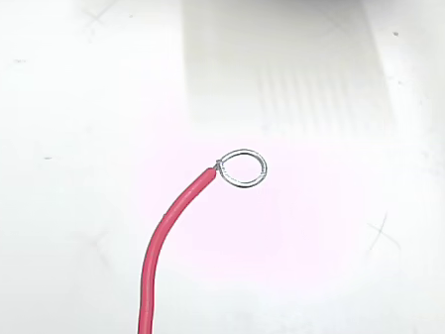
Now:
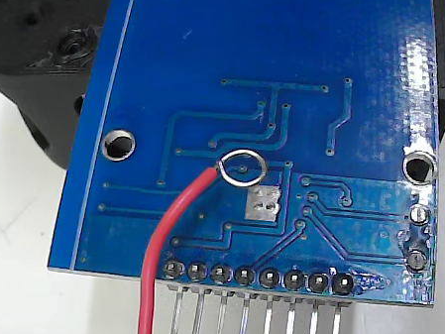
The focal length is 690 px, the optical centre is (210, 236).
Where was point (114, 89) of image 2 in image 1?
out of view
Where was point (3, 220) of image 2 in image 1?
[94, 13]
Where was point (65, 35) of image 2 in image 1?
out of view
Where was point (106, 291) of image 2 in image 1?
[192, 43]
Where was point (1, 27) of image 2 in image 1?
out of view
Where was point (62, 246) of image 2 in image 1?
out of view
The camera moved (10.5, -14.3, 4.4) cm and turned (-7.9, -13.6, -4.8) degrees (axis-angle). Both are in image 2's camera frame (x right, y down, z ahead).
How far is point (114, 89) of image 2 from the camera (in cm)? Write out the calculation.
Same point in image 1: out of view, so can't triangulate
Estimated depth ≈ 16.8 cm
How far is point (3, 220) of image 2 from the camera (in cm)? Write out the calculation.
Same point in image 1: (94, 13)
Lens distortion: too large to triangulate
Estimated depth ≈ 24.8 cm
